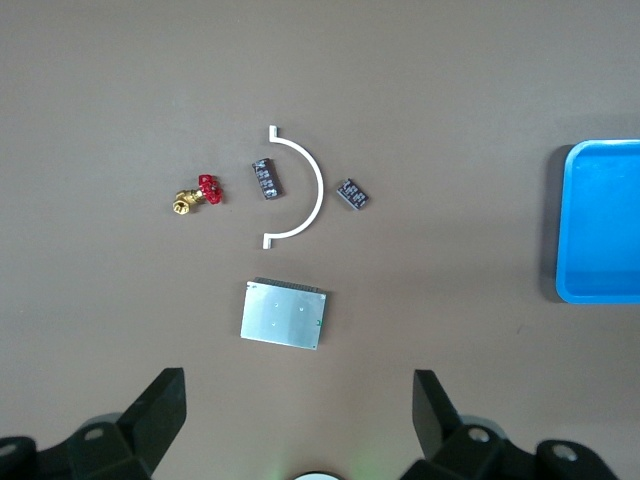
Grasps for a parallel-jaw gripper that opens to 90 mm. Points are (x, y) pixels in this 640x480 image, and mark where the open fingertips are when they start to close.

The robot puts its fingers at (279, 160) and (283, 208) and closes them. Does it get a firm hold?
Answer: No

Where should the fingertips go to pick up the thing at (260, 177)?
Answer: [[256, 184], [281, 174]]

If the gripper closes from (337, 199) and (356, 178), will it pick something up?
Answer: Yes

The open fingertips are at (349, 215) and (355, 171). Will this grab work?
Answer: Yes

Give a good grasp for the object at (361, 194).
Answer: [[342, 204], [363, 183]]

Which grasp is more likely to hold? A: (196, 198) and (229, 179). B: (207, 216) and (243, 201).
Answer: A

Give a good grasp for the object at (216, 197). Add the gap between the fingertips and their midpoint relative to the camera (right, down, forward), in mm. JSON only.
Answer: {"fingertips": [[198, 195], [227, 182]], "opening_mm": 53, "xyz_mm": [-181, -90, 633]}

